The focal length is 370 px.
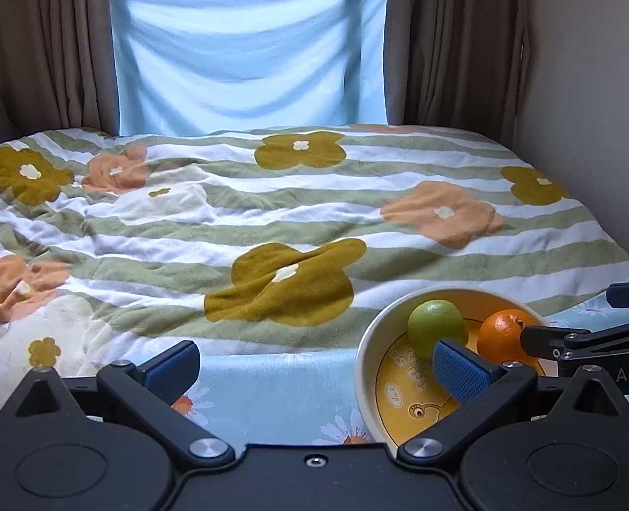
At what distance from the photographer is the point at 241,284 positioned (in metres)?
0.652

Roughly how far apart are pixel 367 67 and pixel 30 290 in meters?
1.422

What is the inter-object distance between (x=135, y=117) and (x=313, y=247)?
1164 millimetres

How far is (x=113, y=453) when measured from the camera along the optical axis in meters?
0.053

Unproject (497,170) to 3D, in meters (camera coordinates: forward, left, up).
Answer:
(1.014, -0.569, 0.266)

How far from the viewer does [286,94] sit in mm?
1405

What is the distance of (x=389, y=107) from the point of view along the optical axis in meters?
1.402

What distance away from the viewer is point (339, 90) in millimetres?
1429

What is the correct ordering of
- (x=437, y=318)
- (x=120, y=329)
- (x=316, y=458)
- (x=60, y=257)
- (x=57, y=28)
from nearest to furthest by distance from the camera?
(x=316, y=458) → (x=437, y=318) → (x=120, y=329) → (x=60, y=257) → (x=57, y=28)

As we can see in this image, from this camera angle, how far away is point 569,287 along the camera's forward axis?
59.6cm

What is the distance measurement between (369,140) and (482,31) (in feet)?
2.336

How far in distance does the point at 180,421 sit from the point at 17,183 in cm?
112.5

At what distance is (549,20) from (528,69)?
0.788ft

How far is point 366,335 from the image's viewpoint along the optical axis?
291 millimetres

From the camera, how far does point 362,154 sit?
1031 mm

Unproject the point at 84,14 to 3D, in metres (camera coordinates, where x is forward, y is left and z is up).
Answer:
(0.929, 0.859, 0.903)

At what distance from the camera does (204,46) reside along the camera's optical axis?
1.240 metres

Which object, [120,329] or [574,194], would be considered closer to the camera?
[120,329]

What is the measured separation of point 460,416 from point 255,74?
1510mm

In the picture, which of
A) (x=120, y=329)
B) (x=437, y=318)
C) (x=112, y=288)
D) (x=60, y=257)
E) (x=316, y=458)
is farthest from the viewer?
(x=60, y=257)

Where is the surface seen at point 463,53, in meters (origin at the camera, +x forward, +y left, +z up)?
(1.179, -0.580, 0.788)

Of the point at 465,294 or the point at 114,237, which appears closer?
the point at 465,294

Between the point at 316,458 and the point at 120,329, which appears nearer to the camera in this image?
the point at 316,458
